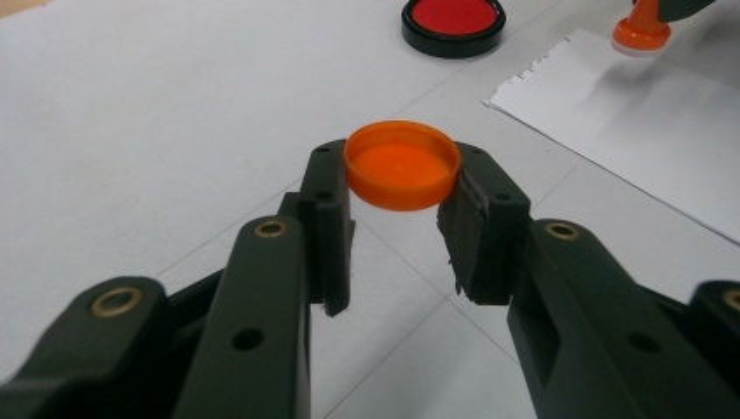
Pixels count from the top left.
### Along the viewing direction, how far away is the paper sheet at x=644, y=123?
20.6 centimetres.

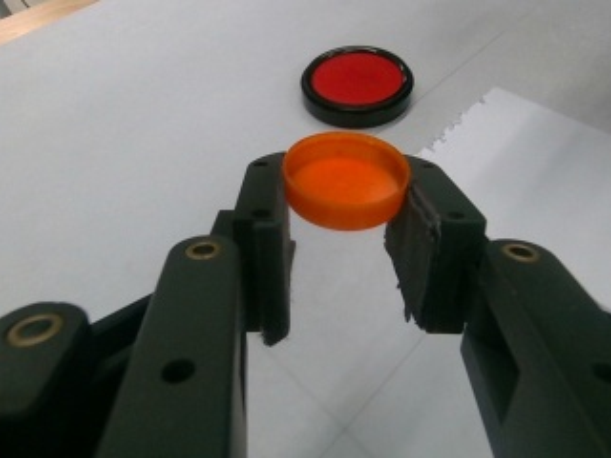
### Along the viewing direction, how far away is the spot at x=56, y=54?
32.1 centimetres.

